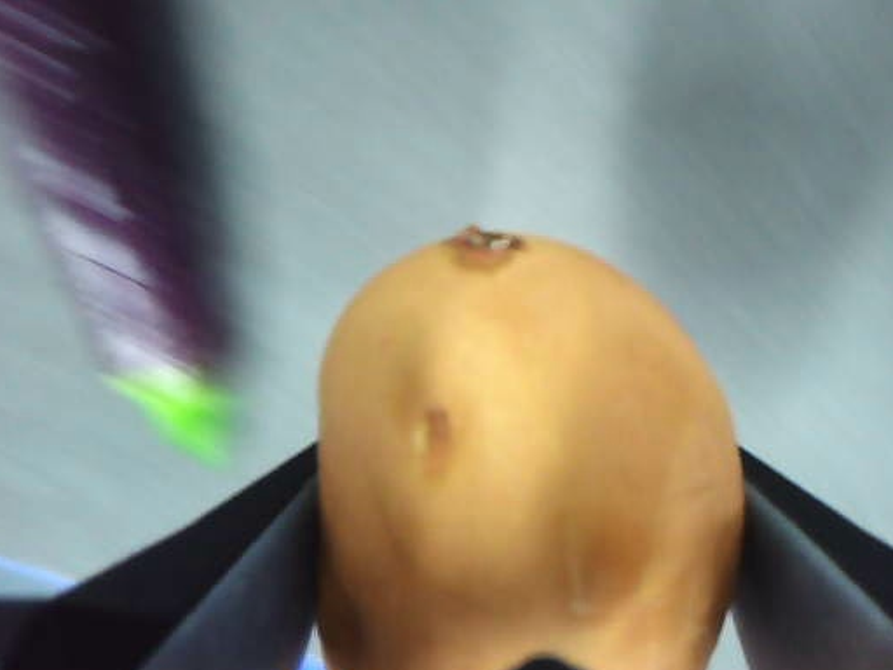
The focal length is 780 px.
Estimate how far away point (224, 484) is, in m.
0.263
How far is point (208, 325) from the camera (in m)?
0.237
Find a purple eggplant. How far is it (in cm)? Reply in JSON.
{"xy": [61, 9], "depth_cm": 20.4}
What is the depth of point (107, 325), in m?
0.228
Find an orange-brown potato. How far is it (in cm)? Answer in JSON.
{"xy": [531, 475], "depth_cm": 8.3}
